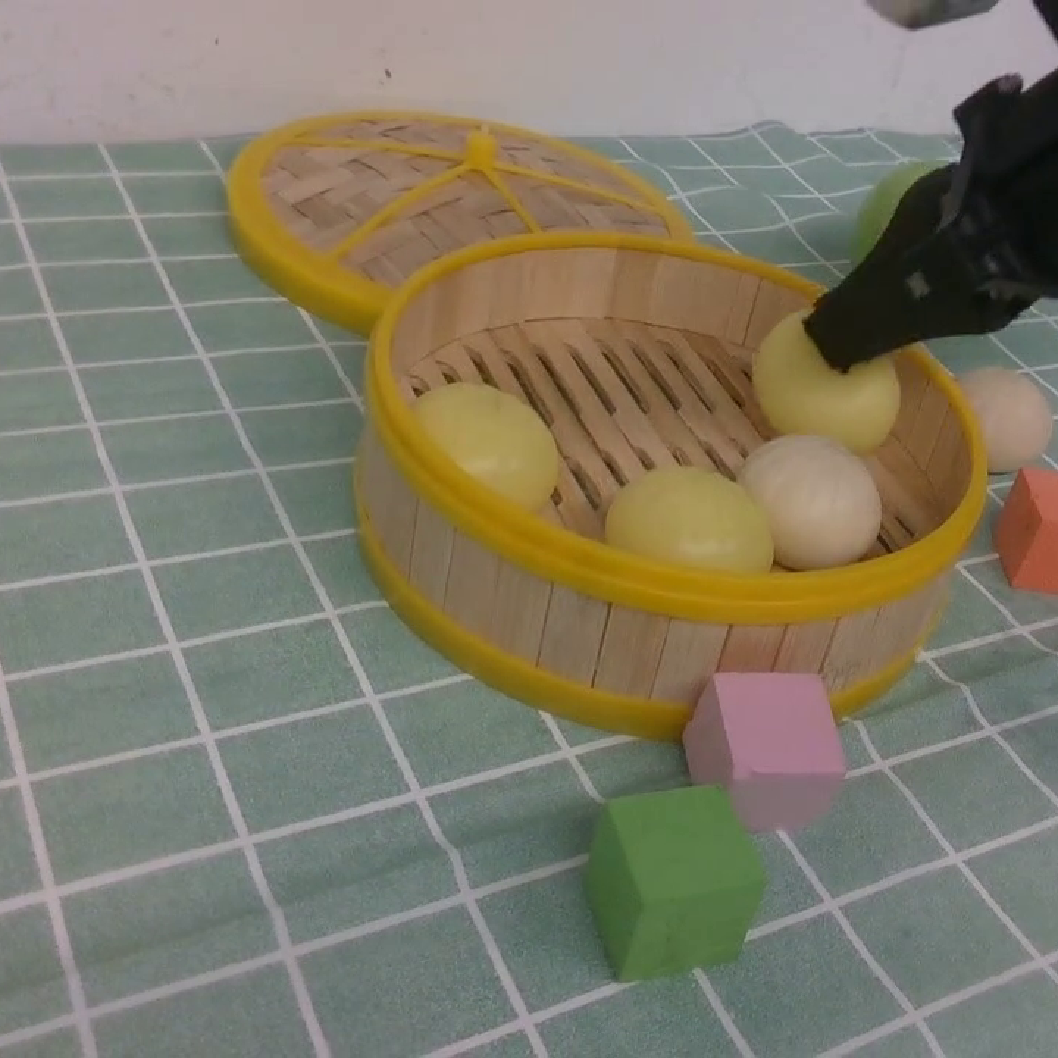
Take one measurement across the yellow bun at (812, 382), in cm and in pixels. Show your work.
Real size ≈ 5.9 cm
Endpoints: (757, 352), (892, 426)
Size in the image = √((892 - 757)² + (426 - 352)²) = 154 px
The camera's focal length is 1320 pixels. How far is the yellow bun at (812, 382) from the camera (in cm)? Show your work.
Distance = focal length · real size / size in the image = 1320 · 5.9 / 154 = 50.6 cm
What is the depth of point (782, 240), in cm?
72.2
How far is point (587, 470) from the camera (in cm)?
47.4
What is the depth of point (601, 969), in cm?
34.5
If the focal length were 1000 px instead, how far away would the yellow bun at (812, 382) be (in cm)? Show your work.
Distance = focal length · real size / size in the image = 1000 · 5.9 / 154 = 38.3 cm
